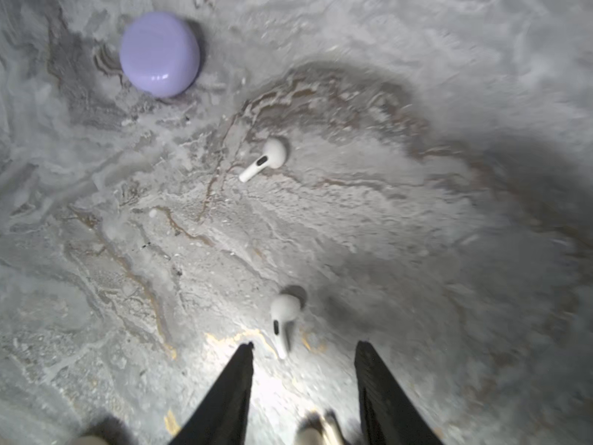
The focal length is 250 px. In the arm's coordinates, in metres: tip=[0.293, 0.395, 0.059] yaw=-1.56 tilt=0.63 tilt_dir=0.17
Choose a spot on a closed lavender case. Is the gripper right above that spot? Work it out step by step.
Closed lavender case: pixel (160, 54)
Going straight down, the gripper lands at: (311, 324)
Offset right in the picture ≈ -0.089 m
Offset up in the picture ≈ 0.152 m
Picture right, in the arm's axes = (cos(yaw), sin(yaw)) = (cos(-1.56), sin(-1.56)) = (0.011, -1.000)
Picture up, in the arm's axes = (-sin(yaw), cos(yaw)) = (1.000, 0.011)
Move = offset right × picture right + offset up × picture up = -0.089 × (0.011, -1.000) + 0.152 × (1.000, 0.011) = (0.151, 0.091) m
Target = tip + move = (0.293, 0.395) + (0.151, 0.091) = (0.444, 0.486) m
Distance to move = √(0.151² + 0.091²) = 0.176 m
Lined up (within 0.02 m)? 0.176 ≥ 0.02, so no
